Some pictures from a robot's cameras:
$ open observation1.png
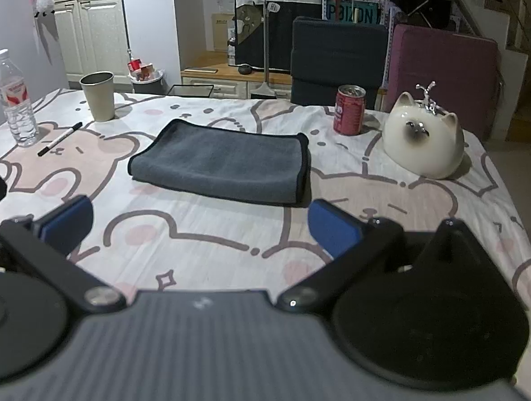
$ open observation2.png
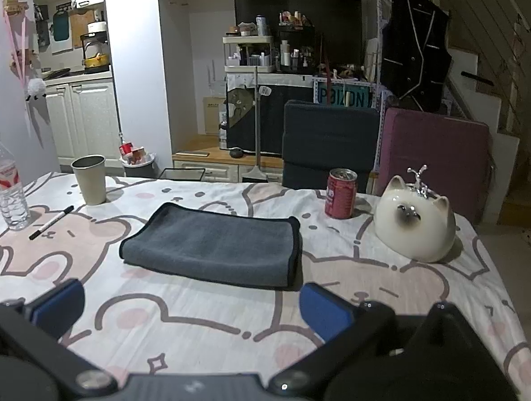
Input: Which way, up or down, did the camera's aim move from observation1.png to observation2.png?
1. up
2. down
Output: 1. up
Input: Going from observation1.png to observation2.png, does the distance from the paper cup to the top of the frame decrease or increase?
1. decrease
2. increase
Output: 2. increase
